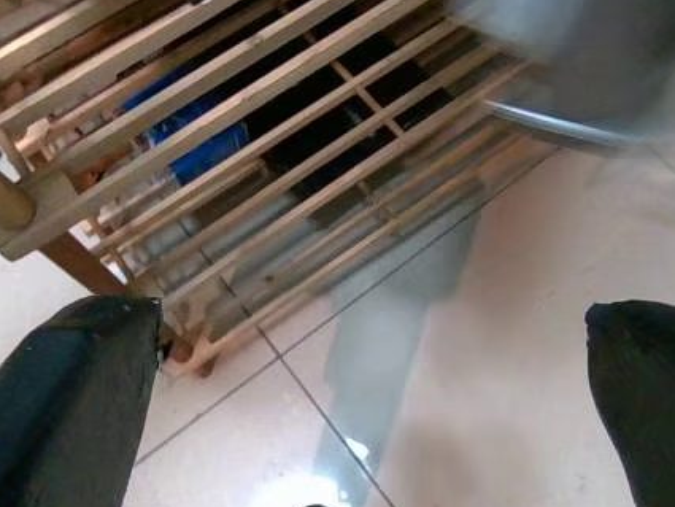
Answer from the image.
What's the straight distance from the surface at (280, 32) over to the tiled floor near (536, 406)?
1) 514 millimeters 2) 3211 millimeters 3) 1743 millimeters 4) 947 millimeters
=> 1
Order the surface at (107, 2) and the tiled floor near (536, 406) by distance to the camera: which is closest?
1) the surface at (107, 2) 2) the tiled floor near (536, 406)
=> 1
The surface at (351, 329) or the surface at (280, 32), farther from camera?
1) the surface at (280, 32) 2) the surface at (351, 329)
=> 2
For the surface at (547, 452) and the surface at (86, 72), how much farther from the camera is the first?
1) 340 millimeters 2) 158 millimeters 3) 73 millimeters
=> 1
From the viewpoint of this shot, is the surface at (489, 444) under 1000 millimeters away?
1) No 2) Yes
=> 2
